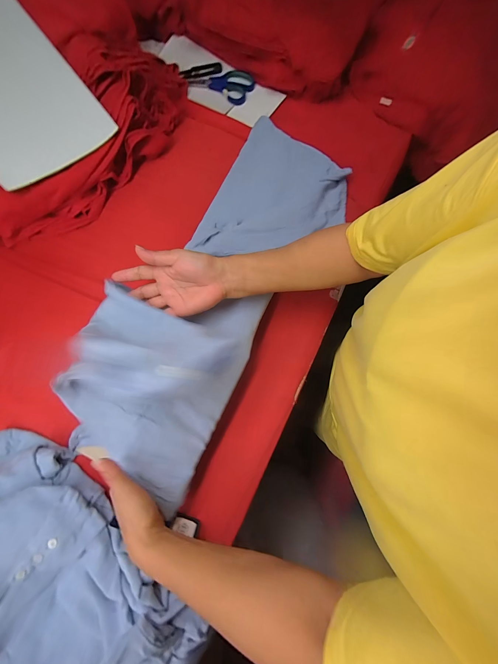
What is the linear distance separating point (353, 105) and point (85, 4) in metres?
0.531

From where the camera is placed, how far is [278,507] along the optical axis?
3.084ft

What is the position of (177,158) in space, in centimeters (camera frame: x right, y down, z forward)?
(-15.0, -36.3, 51.8)

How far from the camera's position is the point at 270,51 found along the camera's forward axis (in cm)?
48.6

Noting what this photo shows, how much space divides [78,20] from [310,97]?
453mm

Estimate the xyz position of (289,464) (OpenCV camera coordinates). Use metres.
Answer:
(0.178, 0.579, 1.080)

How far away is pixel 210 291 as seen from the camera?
330 millimetres

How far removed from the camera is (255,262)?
33.2cm

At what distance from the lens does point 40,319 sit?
450mm

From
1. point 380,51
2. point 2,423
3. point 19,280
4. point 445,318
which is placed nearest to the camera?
point 445,318

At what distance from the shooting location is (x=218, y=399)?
0.366m

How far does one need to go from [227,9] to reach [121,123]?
1.068 ft

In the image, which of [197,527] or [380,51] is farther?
[380,51]

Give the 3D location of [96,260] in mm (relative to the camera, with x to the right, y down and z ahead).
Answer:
(-283, -132, 458)

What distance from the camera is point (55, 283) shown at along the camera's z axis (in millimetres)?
448

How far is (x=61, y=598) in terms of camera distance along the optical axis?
1.131 feet

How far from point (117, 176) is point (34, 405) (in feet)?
1.468

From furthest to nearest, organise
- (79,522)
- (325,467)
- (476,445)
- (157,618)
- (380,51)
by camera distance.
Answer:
(325,467)
(380,51)
(79,522)
(157,618)
(476,445)

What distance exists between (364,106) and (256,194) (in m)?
0.325

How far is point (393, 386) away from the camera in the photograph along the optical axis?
0.748ft

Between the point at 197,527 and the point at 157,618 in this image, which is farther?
the point at 197,527

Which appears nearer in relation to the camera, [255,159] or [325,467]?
[255,159]

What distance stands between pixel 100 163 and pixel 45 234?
0.550 ft
